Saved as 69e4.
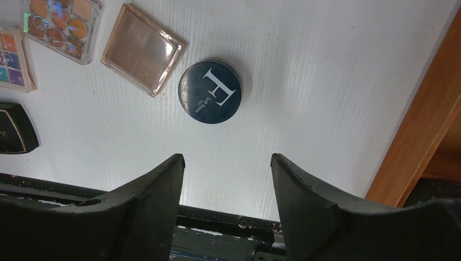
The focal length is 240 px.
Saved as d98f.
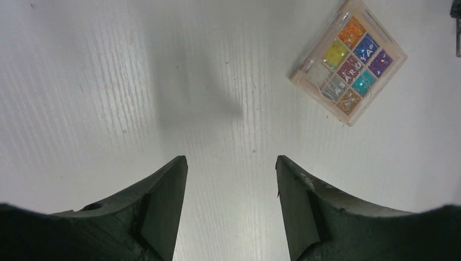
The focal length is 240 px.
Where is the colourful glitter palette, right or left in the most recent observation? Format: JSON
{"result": "right"}
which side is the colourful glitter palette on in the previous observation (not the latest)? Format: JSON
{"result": "left"}
